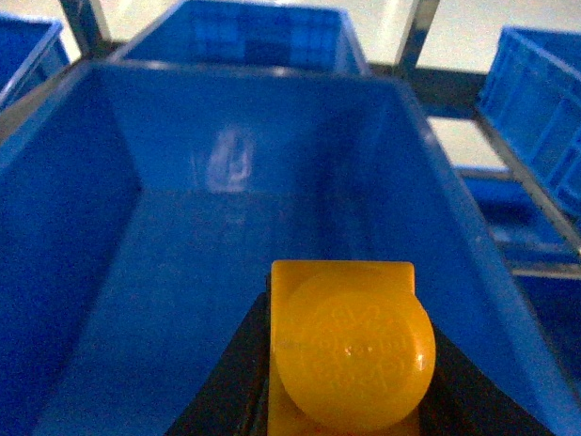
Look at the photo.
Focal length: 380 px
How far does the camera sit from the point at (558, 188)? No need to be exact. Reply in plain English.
From the viewpoint of this photo, the point at (558, 188) is 23 inches away.

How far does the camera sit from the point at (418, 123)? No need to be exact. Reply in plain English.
From the viewpoint of this photo, the point at (418, 123) is 14 inches away.

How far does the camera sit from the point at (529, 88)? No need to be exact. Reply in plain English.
From the viewpoint of this photo, the point at (529, 88) is 26 inches away.

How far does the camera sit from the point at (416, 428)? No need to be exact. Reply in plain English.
From the viewpoint of this photo, the point at (416, 428) is 3 inches away.

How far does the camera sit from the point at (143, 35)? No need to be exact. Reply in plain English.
From the viewpoint of this photo, the point at (143, 35) is 22 inches away.

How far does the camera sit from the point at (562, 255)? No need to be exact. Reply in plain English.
From the viewpoint of this photo, the point at (562, 255) is 24 inches away.

